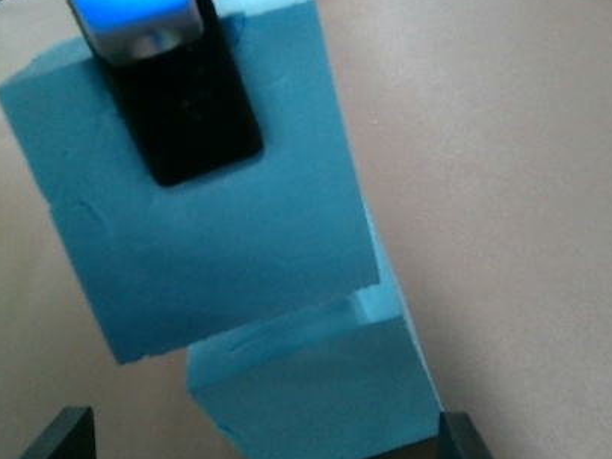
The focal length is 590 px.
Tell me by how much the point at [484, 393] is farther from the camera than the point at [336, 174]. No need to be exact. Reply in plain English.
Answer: The camera's distance to the point at [484, 393] is greater than its distance to the point at [336, 174] by 67 mm.
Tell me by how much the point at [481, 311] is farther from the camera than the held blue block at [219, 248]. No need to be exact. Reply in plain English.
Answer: The camera's distance to the point at [481, 311] is greater than its distance to the held blue block at [219, 248] by 85 mm.
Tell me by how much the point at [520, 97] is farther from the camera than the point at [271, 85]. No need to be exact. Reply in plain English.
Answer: The camera's distance to the point at [520, 97] is greater than its distance to the point at [271, 85] by 187 mm.
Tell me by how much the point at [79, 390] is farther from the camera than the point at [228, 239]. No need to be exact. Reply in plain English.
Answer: The camera's distance to the point at [79, 390] is greater than its distance to the point at [228, 239] by 133 mm.
